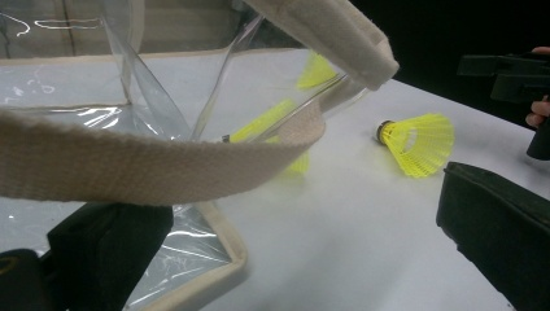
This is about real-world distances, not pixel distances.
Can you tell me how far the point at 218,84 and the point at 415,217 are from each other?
306 millimetres

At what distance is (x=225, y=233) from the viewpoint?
16.9 cm

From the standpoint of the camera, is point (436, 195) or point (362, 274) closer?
point (362, 274)

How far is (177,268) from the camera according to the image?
0.152 m

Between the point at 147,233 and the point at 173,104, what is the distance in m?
0.290

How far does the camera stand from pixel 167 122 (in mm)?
301

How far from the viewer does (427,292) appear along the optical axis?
170 mm

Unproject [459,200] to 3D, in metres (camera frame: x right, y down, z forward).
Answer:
(0.053, 0.013, 0.080)

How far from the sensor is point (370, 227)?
0.683 feet

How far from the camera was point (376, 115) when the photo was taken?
1.300 feet

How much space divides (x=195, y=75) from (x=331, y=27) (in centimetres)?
38.5

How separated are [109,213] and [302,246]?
14.2cm

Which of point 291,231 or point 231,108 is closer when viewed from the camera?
point 291,231

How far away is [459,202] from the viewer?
0.080m

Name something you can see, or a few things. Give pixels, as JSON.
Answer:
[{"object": "beige strap", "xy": [161, 161]}]

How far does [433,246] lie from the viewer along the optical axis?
203 millimetres

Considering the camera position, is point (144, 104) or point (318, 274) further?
point (144, 104)

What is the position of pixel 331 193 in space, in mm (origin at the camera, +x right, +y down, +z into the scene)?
(48, 32, 234)
